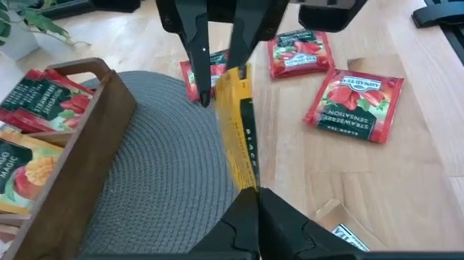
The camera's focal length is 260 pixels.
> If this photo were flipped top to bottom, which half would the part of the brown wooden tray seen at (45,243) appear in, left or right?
left
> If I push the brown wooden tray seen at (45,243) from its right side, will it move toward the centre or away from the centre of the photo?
away from the centre
